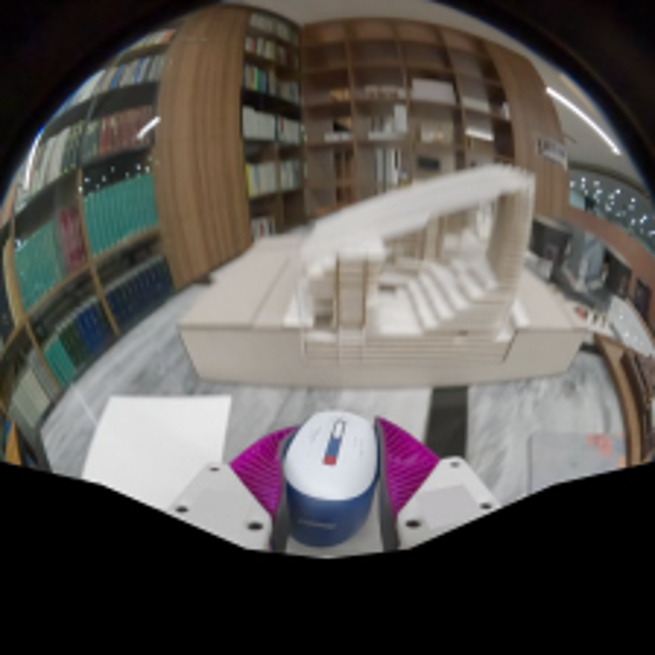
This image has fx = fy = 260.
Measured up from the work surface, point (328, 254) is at 153 mm.
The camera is 218 mm above the work surface.
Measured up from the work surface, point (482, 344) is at 66 mm.
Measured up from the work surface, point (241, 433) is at 0 mm.
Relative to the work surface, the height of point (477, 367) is 32 mm.
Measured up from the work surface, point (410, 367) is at 35 mm.
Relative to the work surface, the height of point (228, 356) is 45 mm.
